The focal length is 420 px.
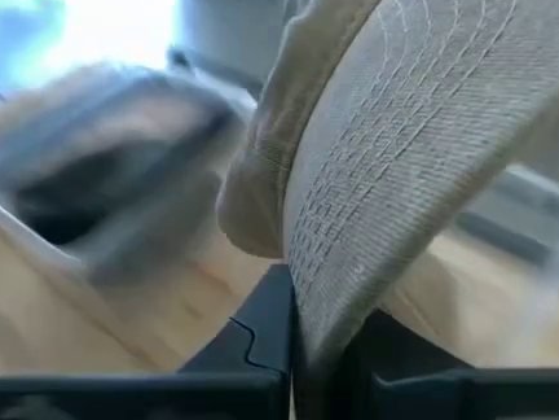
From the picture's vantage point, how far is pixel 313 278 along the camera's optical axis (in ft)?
0.282

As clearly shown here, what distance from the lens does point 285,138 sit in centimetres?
11.7

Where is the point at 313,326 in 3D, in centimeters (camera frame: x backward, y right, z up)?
(-8.0, 0.6, -2.2)

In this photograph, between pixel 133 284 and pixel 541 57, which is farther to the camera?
pixel 133 284

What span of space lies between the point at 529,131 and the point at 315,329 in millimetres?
49

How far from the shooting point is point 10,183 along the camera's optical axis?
0.378 meters

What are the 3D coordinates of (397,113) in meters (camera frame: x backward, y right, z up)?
(-0.084, 0.023, 0.019)

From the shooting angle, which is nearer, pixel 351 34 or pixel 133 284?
pixel 351 34

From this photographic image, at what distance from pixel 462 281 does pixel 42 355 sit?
454 millimetres

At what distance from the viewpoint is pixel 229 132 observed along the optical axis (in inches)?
16.65

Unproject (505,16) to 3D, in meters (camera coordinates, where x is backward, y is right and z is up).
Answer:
(-0.077, 0.040, 0.035)

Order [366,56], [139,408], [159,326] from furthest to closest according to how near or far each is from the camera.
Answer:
[159,326] > [366,56] > [139,408]

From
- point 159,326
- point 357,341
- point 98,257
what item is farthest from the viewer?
point 159,326

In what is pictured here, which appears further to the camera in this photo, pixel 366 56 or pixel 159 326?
pixel 159 326

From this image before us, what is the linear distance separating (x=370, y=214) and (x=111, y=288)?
0.448 m

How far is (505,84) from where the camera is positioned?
0.233 ft

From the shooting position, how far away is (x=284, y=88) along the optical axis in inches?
4.60

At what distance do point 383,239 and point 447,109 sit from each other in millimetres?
26

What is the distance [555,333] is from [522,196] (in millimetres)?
198

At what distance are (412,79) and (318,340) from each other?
0.176ft

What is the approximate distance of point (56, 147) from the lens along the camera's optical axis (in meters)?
0.414

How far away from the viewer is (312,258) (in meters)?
0.088

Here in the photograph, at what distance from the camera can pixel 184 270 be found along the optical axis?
485mm
